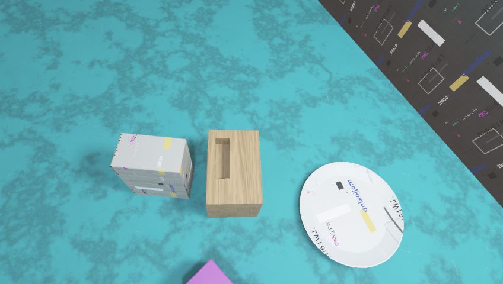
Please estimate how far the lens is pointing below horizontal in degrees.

62 degrees

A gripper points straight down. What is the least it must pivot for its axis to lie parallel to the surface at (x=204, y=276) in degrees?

90 degrees

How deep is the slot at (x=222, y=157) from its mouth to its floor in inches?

0.6 inches

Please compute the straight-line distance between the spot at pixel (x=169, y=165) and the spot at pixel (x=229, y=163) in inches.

3.2 inches

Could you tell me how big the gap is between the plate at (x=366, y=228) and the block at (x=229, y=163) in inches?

2.2 inches

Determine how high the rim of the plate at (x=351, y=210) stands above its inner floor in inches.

0.3 inches

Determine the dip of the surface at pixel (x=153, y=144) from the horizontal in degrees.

0 degrees

